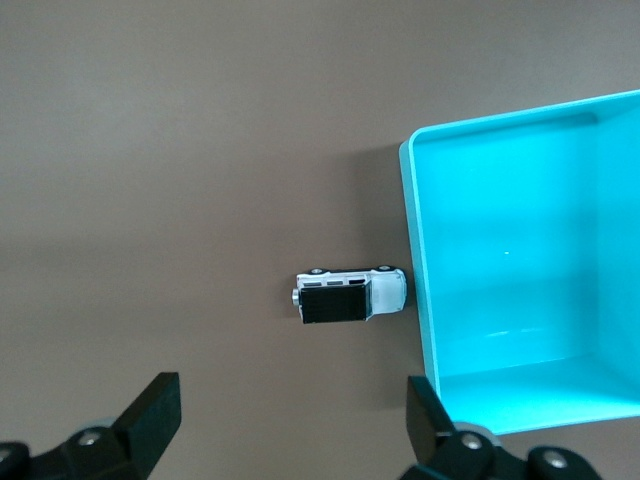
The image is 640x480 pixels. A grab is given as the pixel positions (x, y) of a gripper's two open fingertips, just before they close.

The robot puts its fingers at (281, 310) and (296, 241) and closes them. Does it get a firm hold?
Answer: No

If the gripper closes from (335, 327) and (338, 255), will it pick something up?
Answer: Yes

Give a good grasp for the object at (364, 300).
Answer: [[346, 255], [348, 326]]

